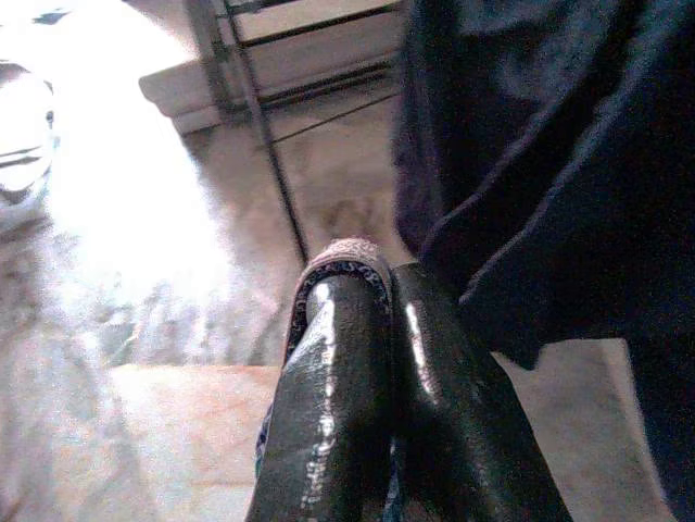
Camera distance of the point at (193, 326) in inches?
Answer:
33.2
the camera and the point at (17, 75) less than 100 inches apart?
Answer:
Yes.
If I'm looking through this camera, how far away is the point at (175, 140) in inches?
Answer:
46.7
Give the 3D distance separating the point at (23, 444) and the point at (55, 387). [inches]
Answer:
3.9
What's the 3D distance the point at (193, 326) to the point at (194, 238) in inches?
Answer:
8.8
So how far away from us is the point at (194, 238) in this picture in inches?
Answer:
38.2
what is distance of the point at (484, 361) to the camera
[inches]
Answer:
2.6
